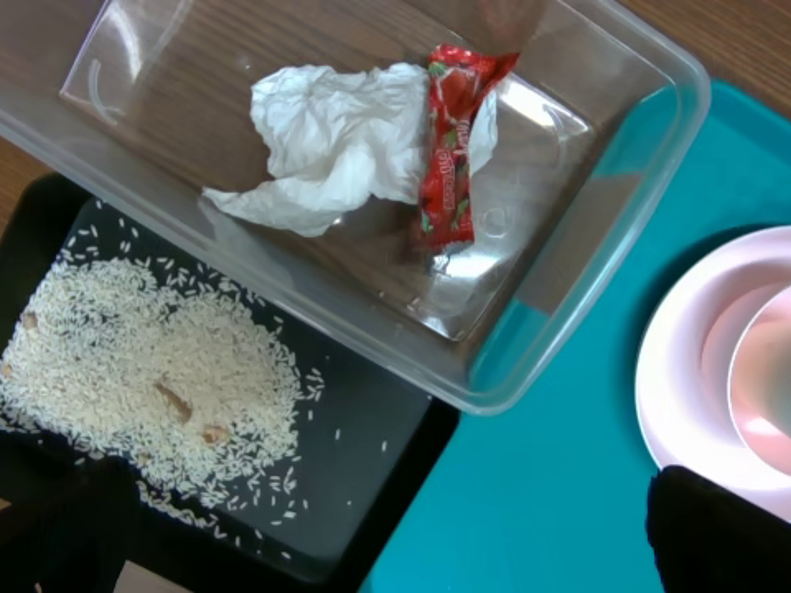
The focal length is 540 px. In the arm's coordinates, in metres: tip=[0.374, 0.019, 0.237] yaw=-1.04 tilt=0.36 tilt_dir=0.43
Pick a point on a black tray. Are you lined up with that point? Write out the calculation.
Black tray: at (373, 406)
Going straight down, the gripper lands at: (381, 336)
Gap right in the picture: about -0.004 m
Gap up in the picture: about -0.059 m
Picture right, in the arm's axes = (cos(yaw), sin(yaw)) = (cos(-1.04), sin(-1.04)) = (0.506, -0.862)
Picture up, in the arm's axes = (-sin(yaw), cos(yaw)) = (0.862, 0.506)
Move = gap right * picture right + gap up * picture up = -0.004 * (0.506, -0.862) + (-0.059) * (0.862, 0.506) = (-0.053, -0.026) m
Target = tip + move = (0.374, 0.019) + (-0.053, -0.026) = (0.321, -0.007) m
Distance to move = sqrt((-0.053)^2 + (-0.026)^2) = 0.059 m
Lined up (within 0.02 m)? 0.059 >= 0.02, so no
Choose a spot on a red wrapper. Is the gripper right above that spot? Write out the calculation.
Red wrapper: at (465, 71)
Going straight down, the gripper lands at: (381, 336)
Gap right in the picture: about 0.047 m
Gap up in the picture: about 0.141 m
Picture right, in the arm's axes = (cos(yaw), sin(yaw)) = (cos(-1.04), sin(-1.04)) = (0.506, -0.862)
Picture up, in the arm's axes = (-sin(yaw), cos(yaw)) = (0.862, 0.506)
Move = gap right * picture right + gap up * picture up = 0.047 * (0.506, -0.862) + 0.141 * (0.862, 0.506) = (0.145, 0.031) m
Target = tip + move = (0.374, 0.019) + (0.145, 0.031) = (0.519, 0.050) m
Distance to move = sqrt(0.145^2 + 0.031^2) = 0.148 m
Lined up (within 0.02 m)? 0.148 >= 0.02, so no
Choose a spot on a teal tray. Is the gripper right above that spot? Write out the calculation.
Teal tray: at (523, 519)
Going straight down, the gripper lands at: (381, 336)
Gap right in the picture: about 0.097 m
Gap up in the picture: about -0.137 m
Picture right, in the arm's axes = (cos(yaw), sin(yaw)) = (cos(-1.04), sin(-1.04)) = (0.506, -0.862)
Picture up, in the arm's axes = (-sin(yaw), cos(yaw)) = (0.862, 0.506)
Move = gap right * picture right + gap up * picture up = 0.097 * (0.506, -0.862) + (-0.137) * (0.862, 0.506) = (-0.069, -0.153) m
Target = tip + move = (0.374, 0.019) + (-0.069, -0.153) = (0.305, -0.134) m
Distance to move = sqrt((-0.069)^2 + (-0.153)^2) = 0.168 m
Lined up (within 0.02 m)? 0.168 >= 0.02, so no
